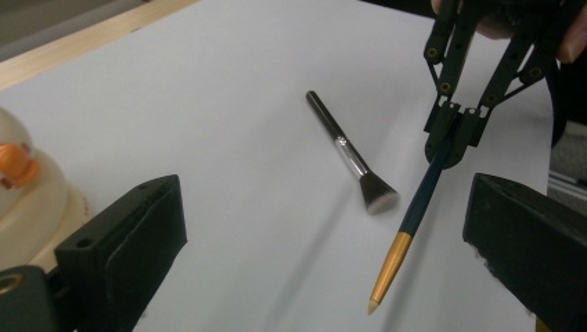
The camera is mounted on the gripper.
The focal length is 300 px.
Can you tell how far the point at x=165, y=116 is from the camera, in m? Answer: Approximately 0.289m
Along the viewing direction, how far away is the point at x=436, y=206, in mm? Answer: Approximately 234mm
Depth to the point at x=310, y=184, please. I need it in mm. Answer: Approximately 243mm
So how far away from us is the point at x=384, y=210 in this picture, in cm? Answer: Approximately 23.0cm
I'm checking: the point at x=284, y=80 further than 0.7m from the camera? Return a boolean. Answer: False
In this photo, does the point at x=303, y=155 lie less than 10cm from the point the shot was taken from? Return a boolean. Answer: False
